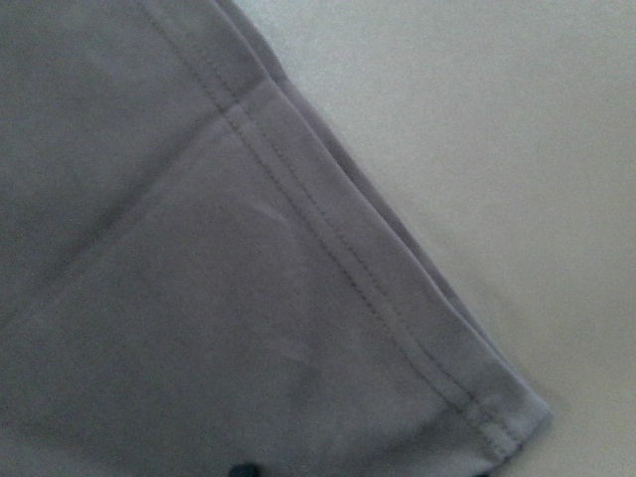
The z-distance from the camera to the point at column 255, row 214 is 15.1cm.
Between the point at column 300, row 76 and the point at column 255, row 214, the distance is 5.0cm.
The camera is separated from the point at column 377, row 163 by 15.4cm.
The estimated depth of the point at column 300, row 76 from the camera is 15.7cm.
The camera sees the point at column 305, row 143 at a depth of 15.3cm.
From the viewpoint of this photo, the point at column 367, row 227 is 15.0cm away.
